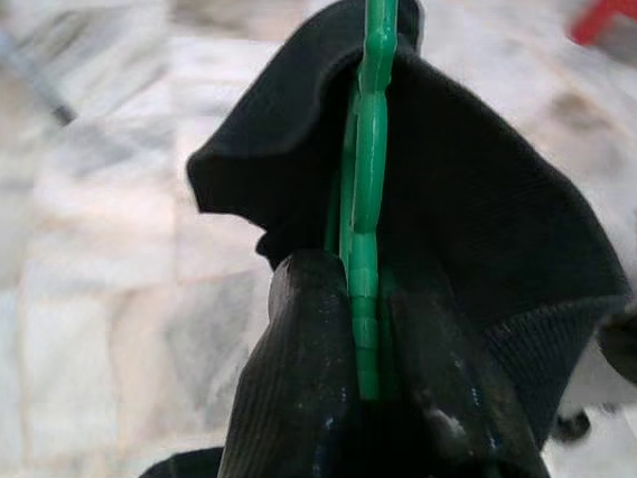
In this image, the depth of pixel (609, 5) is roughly 36.9 in.
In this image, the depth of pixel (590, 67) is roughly 39.0 in.
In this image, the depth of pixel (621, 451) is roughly 29.0 in.
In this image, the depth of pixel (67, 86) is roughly 37.3 in.
